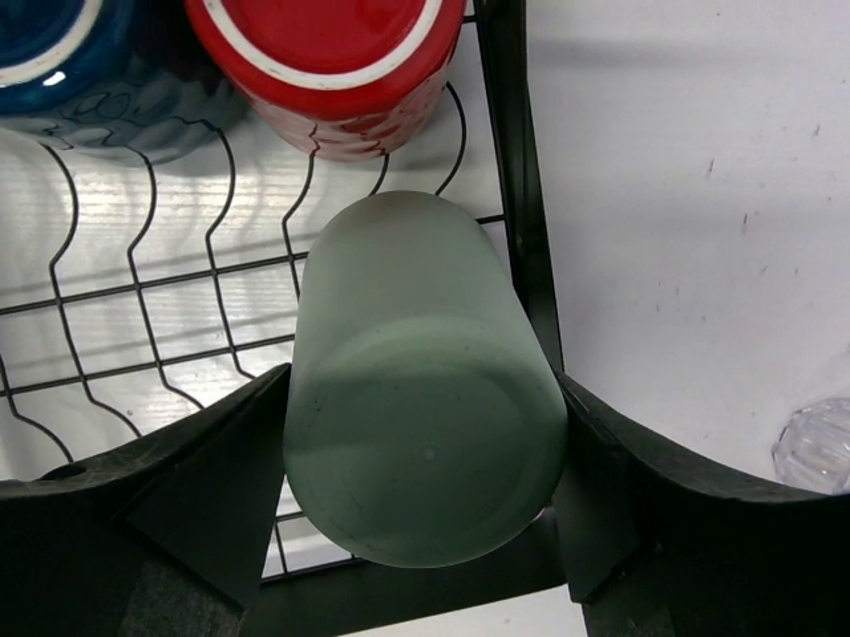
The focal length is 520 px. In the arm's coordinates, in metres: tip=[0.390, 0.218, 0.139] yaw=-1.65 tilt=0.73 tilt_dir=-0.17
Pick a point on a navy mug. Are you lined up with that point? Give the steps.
Navy mug: at (104, 78)
Spot straight below the gripper: (416, 380)
Error right in the picture ≈ -0.090 m
Error up in the picture ≈ 0.086 m
Picture right, in the arm's axes = (cos(yaw), sin(yaw)) = (cos(-1.65), sin(-1.65)) = (-0.079, -0.997)
Picture up, in the arm's axes = (-sin(yaw), cos(yaw)) = (0.997, -0.079)
Move = error right * picture right + error up * picture up = -0.090 * (-0.079, -0.997) + 0.086 * (0.997, -0.079) = (0.093, 0.083) m
New position = tip + move = (0.390, 0.218) + (0.093, 0.083) = (0.483, 0.301) m
Length of the move = sqrt(0.093^2 + 0.083^2) = 0.125 m
Lined up (within 0.02 m)? 0.125 >= 0.02, so no
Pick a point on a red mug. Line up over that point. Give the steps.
Red mug: at (347, 76)
Spot straight below the gripper: (416, 380)
Error right in the picture ≈ -0.019 m
Error up in the picture ≈ 0.087 m
Picture right, in the arm's axes = (cos(yaw), sin(yaw)) = (cos(-1.65), sin(-1.65)) = (-0.079, -0.997)
Picture up, in the arm's axes = (-sin(yaw), cos(yaw)) = (0.997, -0.079)
Move = error right * picture right + error up * picture up = -0.019 * (-0.079, -0.997) + 0.087 * (0.997, -0.079) = (0.088, 0.012) m
New position = tip + move = (0.390, 0.218) + (0.088, 0.012) = (0.478, 0.230) m
Length of the move = sqrt(0.088^2 + 0.012^2) = 0.089 m
Lined up before the move (within 0.02 m)? 0.089 >= 0.02, so no
